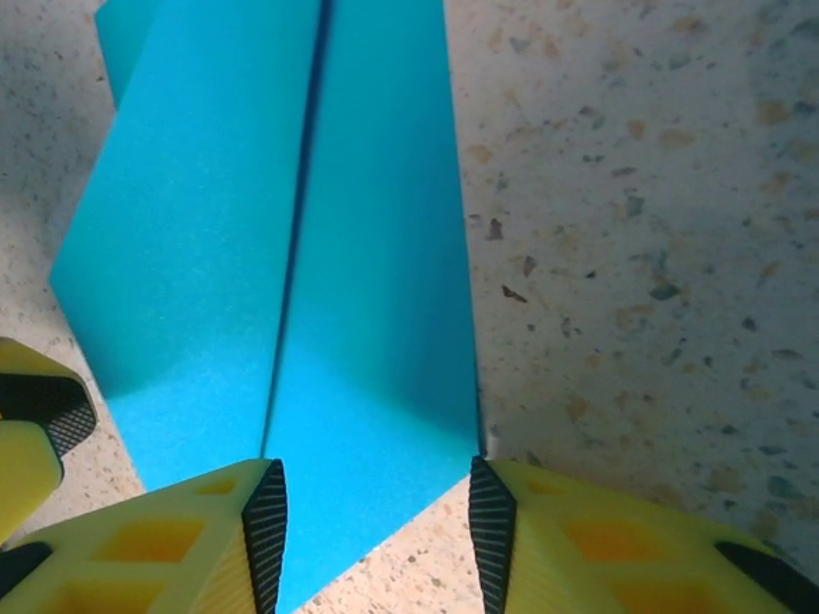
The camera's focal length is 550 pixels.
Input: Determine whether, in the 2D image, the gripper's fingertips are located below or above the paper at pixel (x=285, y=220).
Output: below
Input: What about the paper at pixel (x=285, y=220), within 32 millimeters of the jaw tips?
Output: no
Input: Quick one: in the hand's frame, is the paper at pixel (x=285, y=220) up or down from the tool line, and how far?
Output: 35 millimeters up
